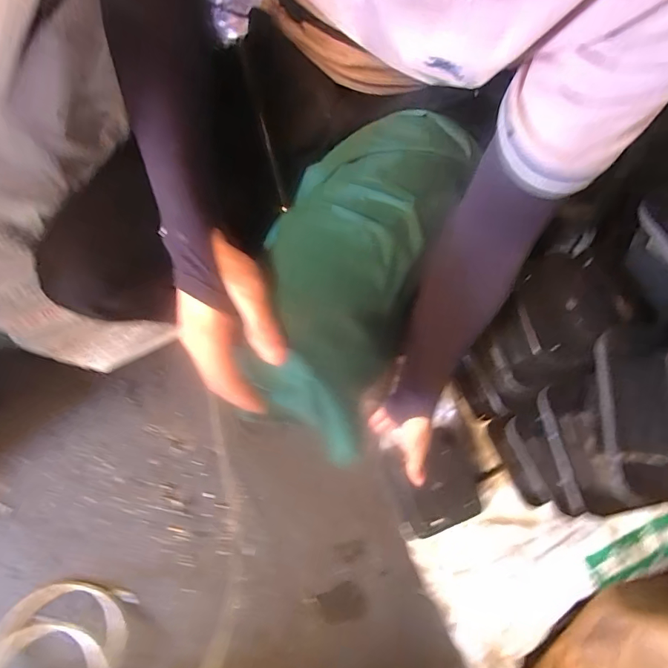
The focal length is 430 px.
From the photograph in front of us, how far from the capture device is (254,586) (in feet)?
2.190

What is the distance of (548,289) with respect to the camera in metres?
0.603

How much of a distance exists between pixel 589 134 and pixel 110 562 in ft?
2.962

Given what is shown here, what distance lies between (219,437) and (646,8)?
0.739m

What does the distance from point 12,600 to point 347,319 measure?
842 mm

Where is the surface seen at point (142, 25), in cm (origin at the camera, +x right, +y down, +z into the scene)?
(-15.2, -24.6, 34.4)

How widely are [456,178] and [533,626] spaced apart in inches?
25.88

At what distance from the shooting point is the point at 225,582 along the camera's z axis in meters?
0.666

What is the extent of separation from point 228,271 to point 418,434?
0.361 meters

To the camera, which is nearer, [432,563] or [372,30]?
[372,30]

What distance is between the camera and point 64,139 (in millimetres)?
420

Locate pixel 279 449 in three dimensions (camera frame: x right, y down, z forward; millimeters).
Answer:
(-94, 199, 744)

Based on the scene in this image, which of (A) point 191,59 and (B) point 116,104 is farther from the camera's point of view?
(B) point 116,104

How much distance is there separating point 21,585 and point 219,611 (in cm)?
39.9

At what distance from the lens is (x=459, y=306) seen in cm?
43.8

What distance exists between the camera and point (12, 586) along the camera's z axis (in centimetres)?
76.2

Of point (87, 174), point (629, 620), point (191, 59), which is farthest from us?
point (629, 620)

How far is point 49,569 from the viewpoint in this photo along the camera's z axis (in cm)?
78.2

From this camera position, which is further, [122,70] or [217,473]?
[217,473]

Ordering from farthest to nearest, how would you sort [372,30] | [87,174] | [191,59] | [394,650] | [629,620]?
[394,650] > [629,620] > [87,174] > [191,59] > [372,30]

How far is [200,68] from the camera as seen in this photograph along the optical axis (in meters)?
0.388

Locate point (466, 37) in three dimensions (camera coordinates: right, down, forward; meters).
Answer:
(0.077, -0.173, 0.252)

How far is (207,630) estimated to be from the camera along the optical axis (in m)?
0.643
